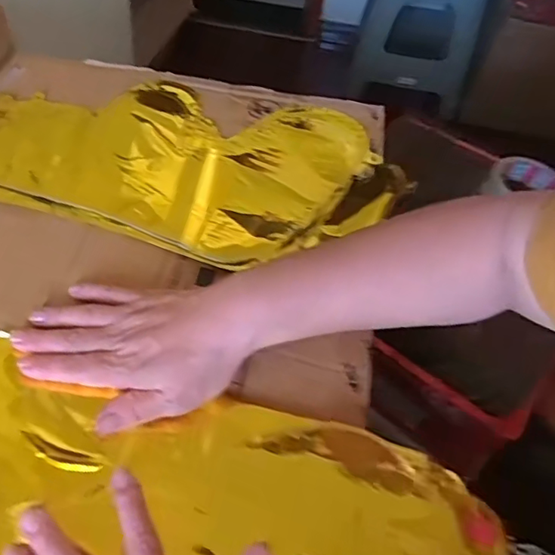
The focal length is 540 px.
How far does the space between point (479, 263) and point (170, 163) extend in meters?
0.27

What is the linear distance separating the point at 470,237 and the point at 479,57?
1721mm

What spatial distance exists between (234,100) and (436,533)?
0.43 meters

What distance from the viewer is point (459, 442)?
84.3cm

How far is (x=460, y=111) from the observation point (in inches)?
79.35

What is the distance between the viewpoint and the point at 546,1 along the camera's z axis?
167.0 cm

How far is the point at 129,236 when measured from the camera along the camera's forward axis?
1.518 feet

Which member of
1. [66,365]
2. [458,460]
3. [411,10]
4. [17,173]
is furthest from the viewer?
[411,10]

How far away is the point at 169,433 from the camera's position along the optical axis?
15.19 inches

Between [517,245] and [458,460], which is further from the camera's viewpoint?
[458,460]

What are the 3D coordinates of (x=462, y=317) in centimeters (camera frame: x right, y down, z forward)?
(12.0, 2.1, 41.7)

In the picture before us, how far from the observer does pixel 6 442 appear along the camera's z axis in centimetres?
35.6

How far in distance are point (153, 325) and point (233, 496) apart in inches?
4.52

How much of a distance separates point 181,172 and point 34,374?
0.23 m

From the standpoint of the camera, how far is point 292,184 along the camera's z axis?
53.0cm

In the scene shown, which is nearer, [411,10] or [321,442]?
[321,442]

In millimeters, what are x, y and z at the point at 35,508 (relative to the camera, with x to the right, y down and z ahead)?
(-142, 131, 326)

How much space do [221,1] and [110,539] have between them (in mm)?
2547

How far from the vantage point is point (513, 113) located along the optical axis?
202.0 centimetres

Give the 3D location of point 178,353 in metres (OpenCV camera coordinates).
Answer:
(-0.068, 0.047, 0.370)

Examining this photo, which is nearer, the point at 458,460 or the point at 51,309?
the point at 51,309

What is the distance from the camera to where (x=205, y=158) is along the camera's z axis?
1.735 feet

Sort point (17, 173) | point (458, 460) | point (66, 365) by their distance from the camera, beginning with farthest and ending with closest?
1. point (458, 460)
2. point (17, 173)
3. point (66, 365)
